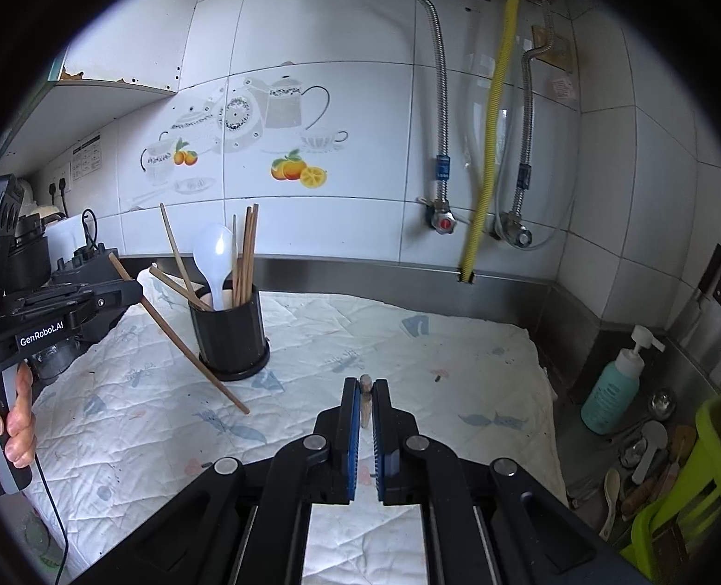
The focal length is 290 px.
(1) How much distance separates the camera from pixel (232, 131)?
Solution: 42.4 cm
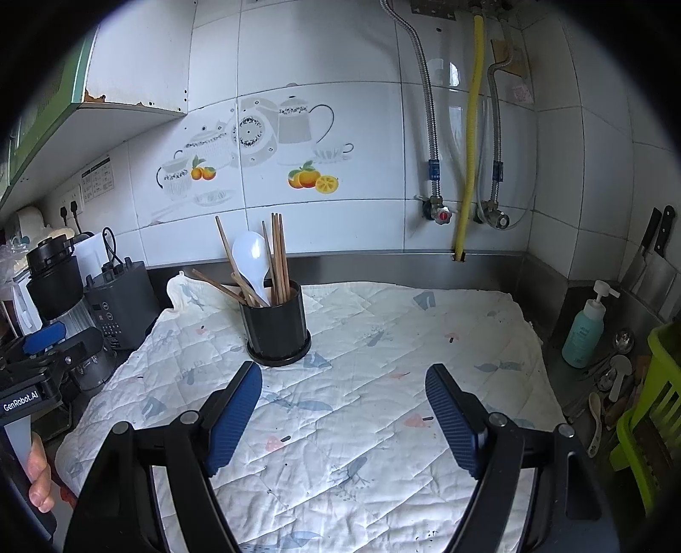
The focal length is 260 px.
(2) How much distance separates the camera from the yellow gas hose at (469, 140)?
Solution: 38.3 cm
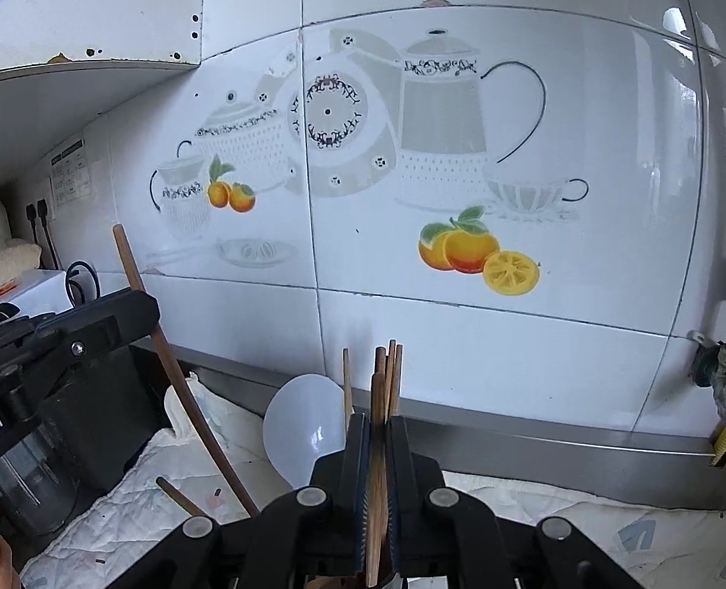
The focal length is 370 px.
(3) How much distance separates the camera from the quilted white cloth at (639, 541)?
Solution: 22.6 cm
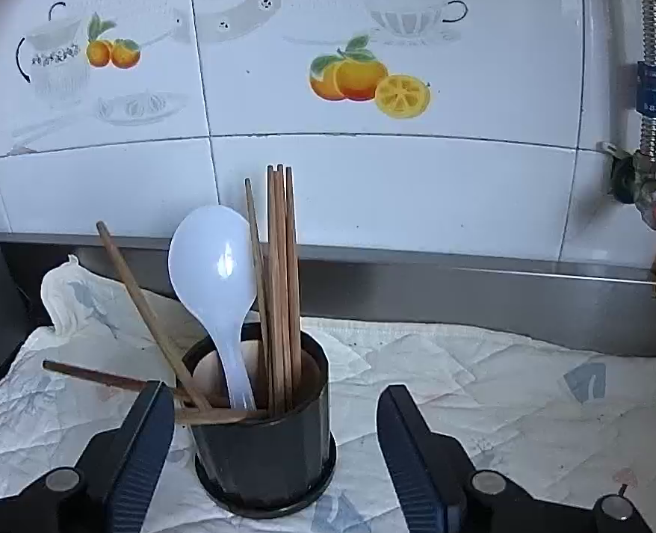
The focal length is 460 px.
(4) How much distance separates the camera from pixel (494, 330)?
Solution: 41.7 cm
